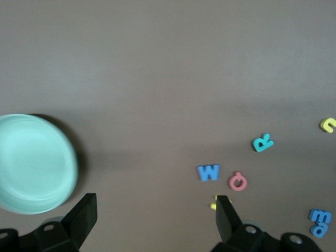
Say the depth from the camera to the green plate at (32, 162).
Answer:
40.3 cm
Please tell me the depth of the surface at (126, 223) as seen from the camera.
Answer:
42.2 cm
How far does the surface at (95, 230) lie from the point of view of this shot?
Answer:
42.7 cm
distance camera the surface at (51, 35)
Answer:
36.5 cm
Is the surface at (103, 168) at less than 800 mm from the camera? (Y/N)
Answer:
Y
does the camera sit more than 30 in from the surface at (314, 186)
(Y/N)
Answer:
N
